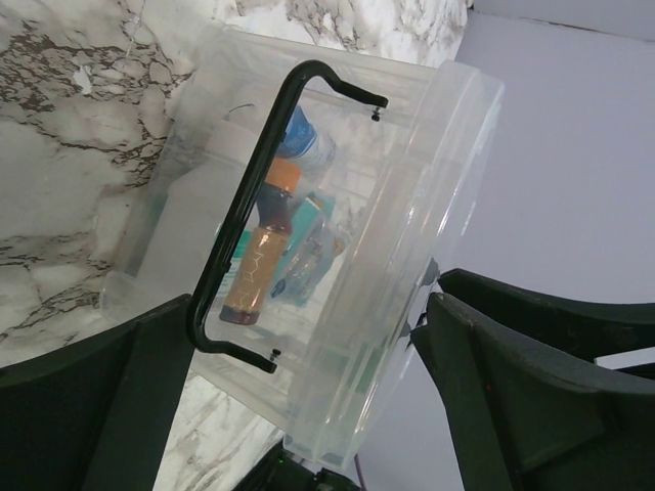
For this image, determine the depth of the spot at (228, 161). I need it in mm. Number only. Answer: 193
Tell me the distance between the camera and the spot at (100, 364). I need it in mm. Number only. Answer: 85
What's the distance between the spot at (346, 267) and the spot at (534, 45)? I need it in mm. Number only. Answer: 747
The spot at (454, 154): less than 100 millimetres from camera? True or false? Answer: false
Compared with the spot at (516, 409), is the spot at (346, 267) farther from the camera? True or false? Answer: true
